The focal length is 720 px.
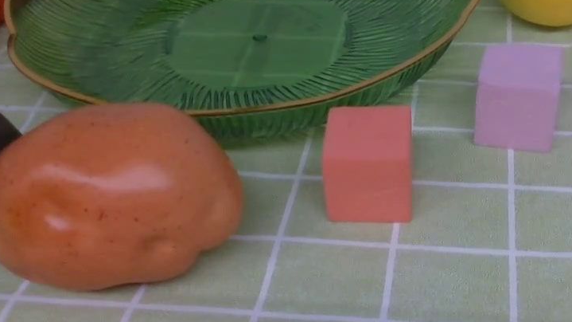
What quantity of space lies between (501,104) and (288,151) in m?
0.10

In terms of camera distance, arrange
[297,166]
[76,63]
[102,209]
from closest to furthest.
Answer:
[102,209] < [297,166] < [76,63]

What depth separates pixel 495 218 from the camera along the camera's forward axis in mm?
289

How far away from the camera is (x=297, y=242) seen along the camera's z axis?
29.6cm

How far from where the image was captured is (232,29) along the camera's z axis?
1.425 feet

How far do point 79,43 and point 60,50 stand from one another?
0.049 ft

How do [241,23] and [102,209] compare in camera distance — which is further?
[241,23]

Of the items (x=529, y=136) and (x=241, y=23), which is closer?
(x=529, y=136)

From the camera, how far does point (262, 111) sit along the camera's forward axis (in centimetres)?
32.5

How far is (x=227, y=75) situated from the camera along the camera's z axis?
397 mm

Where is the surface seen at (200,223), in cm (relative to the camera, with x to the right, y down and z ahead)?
(-3.1, 2.3, 27.1)

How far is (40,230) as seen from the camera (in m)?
0.27

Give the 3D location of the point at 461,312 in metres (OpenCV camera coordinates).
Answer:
(0.064, 0.055, 0.255)

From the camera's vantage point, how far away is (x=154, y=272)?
277 mm

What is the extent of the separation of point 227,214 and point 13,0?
206mm

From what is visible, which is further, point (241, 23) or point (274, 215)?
point (241, 23)

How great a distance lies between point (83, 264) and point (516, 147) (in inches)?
7.45

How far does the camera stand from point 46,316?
0.29m

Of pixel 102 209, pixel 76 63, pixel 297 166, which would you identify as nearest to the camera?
pixel 102 209

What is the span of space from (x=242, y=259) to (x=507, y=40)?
205 millimetres

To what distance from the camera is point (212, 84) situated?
1.285 feet

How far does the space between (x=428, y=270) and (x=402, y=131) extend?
0.184 ft

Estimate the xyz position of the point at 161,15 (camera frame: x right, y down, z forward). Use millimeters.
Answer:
(-74, -87, 455)
